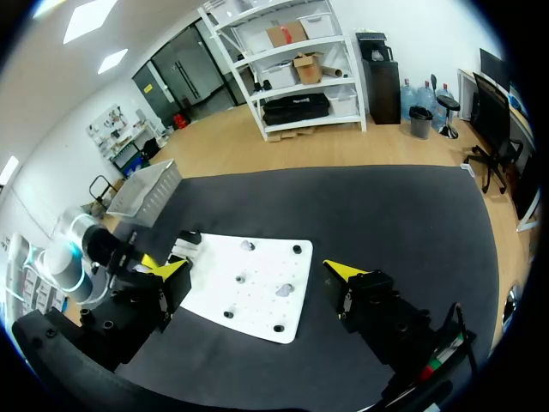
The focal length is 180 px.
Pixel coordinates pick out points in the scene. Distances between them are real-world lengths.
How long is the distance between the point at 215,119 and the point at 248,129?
1478mm

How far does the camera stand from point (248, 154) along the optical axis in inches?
81.30

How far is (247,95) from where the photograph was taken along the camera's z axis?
1.694m

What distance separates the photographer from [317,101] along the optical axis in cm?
163.8

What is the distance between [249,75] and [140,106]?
3.192 m

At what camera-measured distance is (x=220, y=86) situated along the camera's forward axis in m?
3.387

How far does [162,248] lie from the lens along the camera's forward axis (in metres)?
0.397

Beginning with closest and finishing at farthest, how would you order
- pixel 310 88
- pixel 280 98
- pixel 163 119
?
pixel 310 88, pixel 280 98, pixel 163 119

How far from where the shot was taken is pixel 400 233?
21.8 centimetres

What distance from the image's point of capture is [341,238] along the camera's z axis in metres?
0.258

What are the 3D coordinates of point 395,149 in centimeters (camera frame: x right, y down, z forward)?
(120.0, -45.6, 126.7)

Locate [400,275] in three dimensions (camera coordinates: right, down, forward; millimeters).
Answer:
(190, 103, 181)

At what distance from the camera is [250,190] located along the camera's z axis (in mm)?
416

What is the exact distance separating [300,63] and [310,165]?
36.27 inches

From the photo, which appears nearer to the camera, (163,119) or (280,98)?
(280,98)

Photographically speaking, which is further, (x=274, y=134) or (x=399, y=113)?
(x=274, y=134)

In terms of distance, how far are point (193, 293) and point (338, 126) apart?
2050mm

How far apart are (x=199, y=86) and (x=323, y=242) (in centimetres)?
446.2

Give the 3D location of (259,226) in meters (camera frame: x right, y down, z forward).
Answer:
(-0.006, 0.048, 0.336)

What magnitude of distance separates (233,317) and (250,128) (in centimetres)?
264.1

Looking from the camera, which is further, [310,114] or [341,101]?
[310,114]

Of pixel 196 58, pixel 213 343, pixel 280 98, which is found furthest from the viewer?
pixel 196 58

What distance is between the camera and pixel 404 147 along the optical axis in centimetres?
123.9
